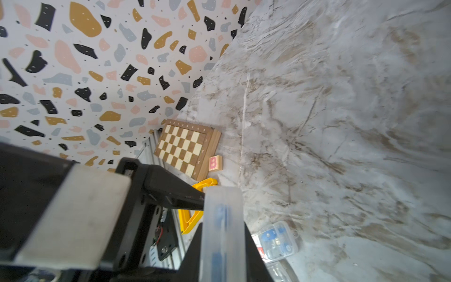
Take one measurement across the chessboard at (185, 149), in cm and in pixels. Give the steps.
Real size ≈ 11.9 cm
Opposite edges: (178, 169), (195, 124)
Size in the image = √((195 − 178)² + (169 − 124)²) = 48 px
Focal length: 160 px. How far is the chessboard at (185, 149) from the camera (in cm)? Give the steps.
Depth = focal length × real size ÷ size in the image = 160 × 11.9 ÷ 48 = 39.7 cm
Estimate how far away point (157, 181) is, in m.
0.120
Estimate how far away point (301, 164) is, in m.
0.255
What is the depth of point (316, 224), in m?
0.220
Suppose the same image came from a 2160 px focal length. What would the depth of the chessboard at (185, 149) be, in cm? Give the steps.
Depth = focal length × real size ÷ size in the image = 2160 × 11.9 ÷ 48 = 535.5 cm
